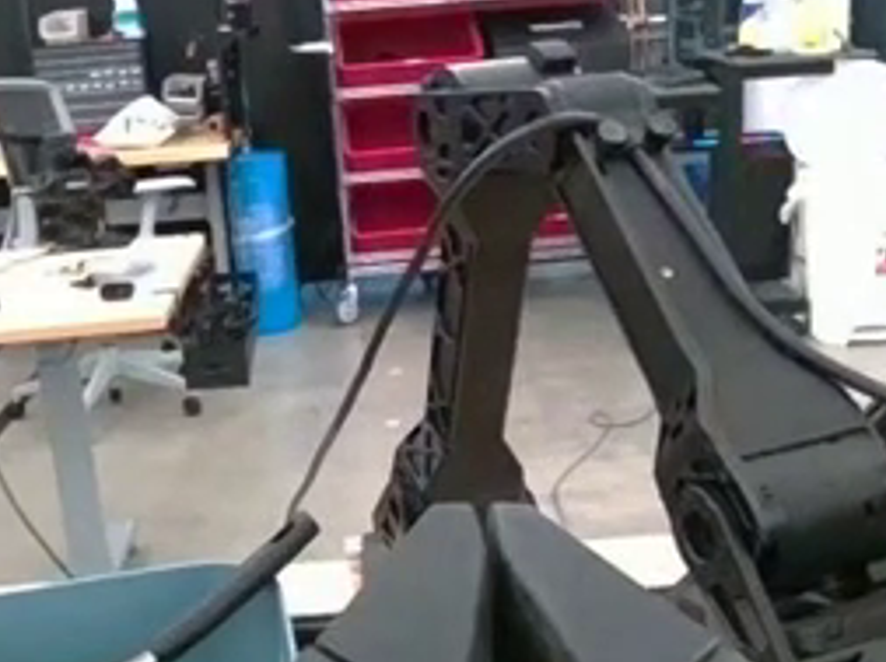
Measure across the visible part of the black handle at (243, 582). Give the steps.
Real size ≈ 11.8 cm
Opposite edges: (156, 661), (312, 521)
Size in the image = √((312 - 156)² + (661 - 521)²) = 210 px
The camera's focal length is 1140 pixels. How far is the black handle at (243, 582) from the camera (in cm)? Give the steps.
Depth = focal length × real size / size in the image = 1140 × 11.8 / 210 = 64.1 cm
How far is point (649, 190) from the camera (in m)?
0.468
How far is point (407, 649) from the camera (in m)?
0.074
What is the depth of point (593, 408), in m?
3.570
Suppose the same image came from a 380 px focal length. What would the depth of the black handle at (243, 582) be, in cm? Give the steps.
Depth = focal length × real size / size in the image = 380 × 11.8 / 210 = 21.4 cm
